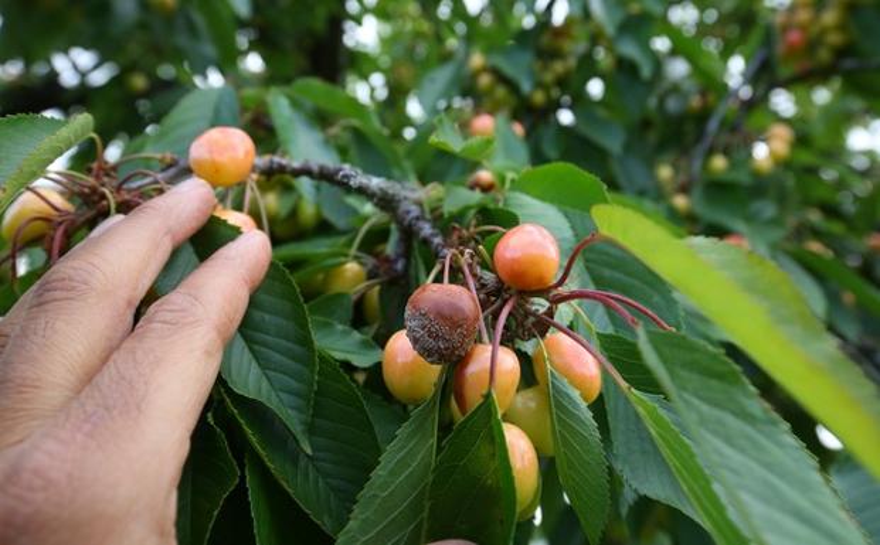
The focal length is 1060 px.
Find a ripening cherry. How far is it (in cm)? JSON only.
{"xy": [523, 469], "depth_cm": 23.2}
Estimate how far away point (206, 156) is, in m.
0.30
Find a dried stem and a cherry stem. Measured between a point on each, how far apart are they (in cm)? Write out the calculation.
Dried stem: pixel (585, 347), depth ≈ 23.3 cm
Cherry stem: pixel (614, 299), depth ≈ 24.0 cm
Gap across the image ≈ 1.3 cm
Depth gap = 24.0 - 23.3 = 0.7 cm
Total distance = √(gap across the image² + depth gap²) = √(1.3² + 0.7²) = 1.5 cm
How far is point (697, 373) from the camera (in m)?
0.20
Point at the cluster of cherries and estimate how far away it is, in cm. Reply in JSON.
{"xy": [499, 363], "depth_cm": 23.4}
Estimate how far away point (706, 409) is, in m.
0.20
